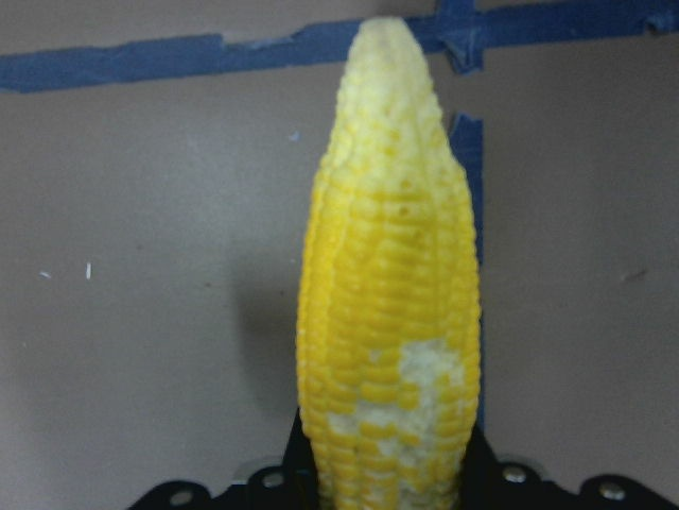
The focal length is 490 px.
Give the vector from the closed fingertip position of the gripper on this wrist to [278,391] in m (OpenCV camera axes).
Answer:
(-0.033, -0.013, 0.002)

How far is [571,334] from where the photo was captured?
0.514ft

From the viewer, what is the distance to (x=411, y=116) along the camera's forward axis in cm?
9.9

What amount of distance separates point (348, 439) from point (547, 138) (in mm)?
98

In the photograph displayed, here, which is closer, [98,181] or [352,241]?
[352,241]

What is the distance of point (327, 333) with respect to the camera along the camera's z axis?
109mm

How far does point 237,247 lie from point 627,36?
123 mm

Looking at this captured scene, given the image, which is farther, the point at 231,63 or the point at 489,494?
the point at 231,63

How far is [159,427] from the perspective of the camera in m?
0.165

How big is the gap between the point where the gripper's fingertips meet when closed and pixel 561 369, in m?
0.063

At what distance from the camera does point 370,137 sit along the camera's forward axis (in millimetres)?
99

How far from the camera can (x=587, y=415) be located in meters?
0.166

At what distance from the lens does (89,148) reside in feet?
0.456

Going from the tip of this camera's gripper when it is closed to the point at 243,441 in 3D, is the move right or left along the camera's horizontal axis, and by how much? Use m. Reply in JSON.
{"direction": "left", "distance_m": 0.046}

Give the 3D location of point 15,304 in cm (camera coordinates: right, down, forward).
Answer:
(-10.1, 1.5, 15.2)

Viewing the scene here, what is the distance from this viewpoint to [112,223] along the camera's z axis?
145mm

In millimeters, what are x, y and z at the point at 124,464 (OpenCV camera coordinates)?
(-75, 72, 170)

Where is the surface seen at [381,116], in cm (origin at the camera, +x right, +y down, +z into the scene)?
(0.8, -2.8, 9.8)

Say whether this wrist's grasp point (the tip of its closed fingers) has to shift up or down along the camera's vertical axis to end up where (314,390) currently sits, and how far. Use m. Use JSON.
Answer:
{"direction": "up", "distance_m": 0.027}

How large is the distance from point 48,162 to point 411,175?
0.106 meters

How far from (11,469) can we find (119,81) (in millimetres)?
138

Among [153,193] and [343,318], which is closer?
[343,318]

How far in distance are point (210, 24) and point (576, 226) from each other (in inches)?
4.66

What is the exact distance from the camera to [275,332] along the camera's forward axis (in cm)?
15.6

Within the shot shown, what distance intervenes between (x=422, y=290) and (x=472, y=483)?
0.160 ft
